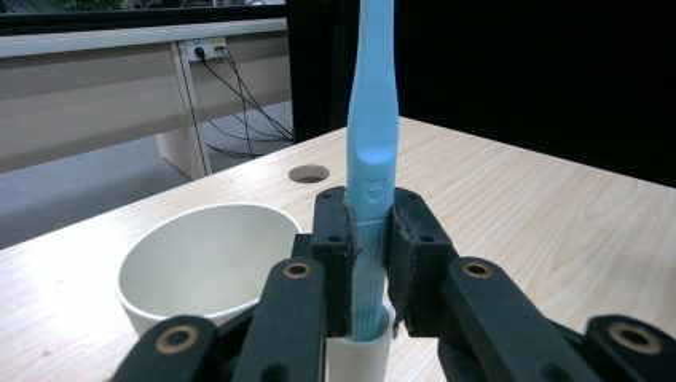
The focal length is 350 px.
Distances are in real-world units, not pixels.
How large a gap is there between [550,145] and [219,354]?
89.6 centimetres

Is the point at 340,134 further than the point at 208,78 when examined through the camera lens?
No

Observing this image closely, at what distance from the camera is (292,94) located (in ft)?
4.575

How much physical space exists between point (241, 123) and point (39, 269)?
5.899ft

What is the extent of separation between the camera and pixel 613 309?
23.3 cm

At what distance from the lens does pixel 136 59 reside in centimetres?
127.8

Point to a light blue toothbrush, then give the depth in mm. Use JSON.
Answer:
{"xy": [370, 136], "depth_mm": 71}

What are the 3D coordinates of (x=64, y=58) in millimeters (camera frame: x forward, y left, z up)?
(1133, 903, 440)

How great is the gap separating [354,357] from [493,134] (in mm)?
897

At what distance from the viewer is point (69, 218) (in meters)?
1.523

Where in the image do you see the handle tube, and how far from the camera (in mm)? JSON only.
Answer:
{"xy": [359, 354], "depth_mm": 90}

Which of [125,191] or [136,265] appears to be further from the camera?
[125,191]

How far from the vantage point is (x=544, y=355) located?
0.048 meters

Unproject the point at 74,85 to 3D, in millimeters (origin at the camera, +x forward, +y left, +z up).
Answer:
(1177, 906, 365)

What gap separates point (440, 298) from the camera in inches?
2.95

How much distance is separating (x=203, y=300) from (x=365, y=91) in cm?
16.1

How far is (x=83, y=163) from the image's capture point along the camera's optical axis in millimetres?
1998

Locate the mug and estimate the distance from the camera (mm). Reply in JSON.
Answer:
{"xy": [198, 263], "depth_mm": 178}

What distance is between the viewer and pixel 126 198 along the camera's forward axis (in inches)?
65.81

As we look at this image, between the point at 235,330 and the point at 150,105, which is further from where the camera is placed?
the point at 150,105
